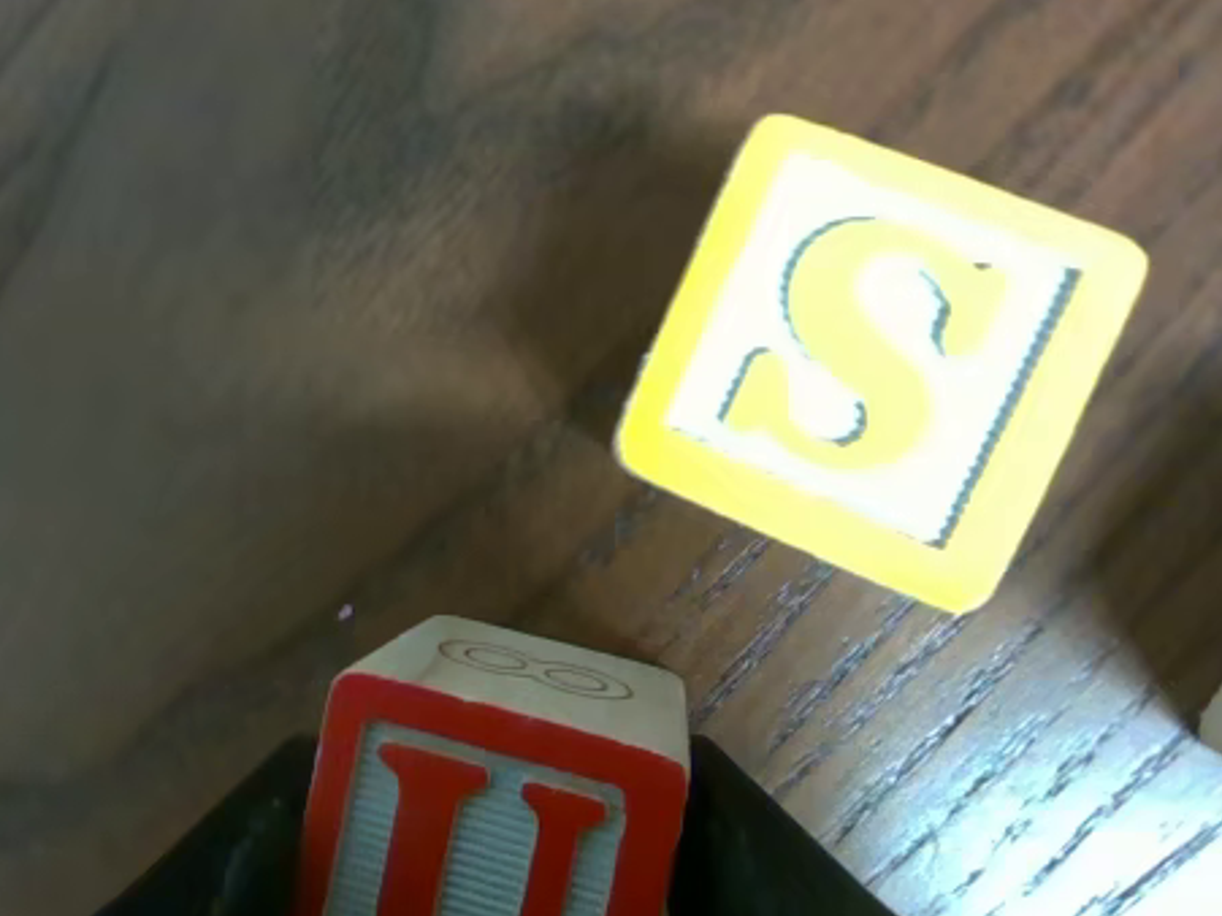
> If the red-faced cube at <499, 784> is struck on the side facing toward the yellow-faced cube at <892, 329>, which way does it get knocked from the camera's view, left or right?
Left.
> If this photo were rotated 90 degrees counterclockwise, would the yellow-faced cube at <892, 329> be below or above the red-faced cube at <499, 784>?
Above.
